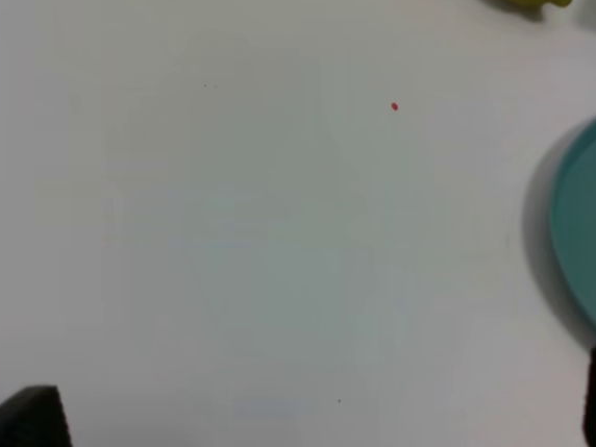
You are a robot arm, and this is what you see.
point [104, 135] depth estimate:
49 cm
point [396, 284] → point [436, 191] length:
8 cm
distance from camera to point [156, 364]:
38 cm
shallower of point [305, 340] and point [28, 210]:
point [305, 340]
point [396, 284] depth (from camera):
39 cm
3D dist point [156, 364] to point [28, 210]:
16 cm
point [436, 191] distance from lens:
43 cm
